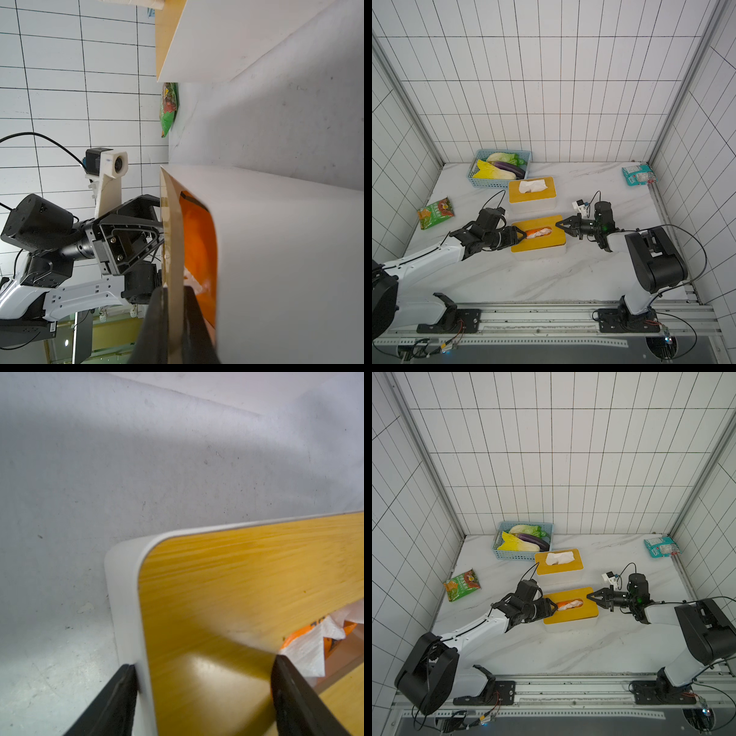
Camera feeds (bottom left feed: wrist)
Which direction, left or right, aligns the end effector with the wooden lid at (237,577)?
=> right
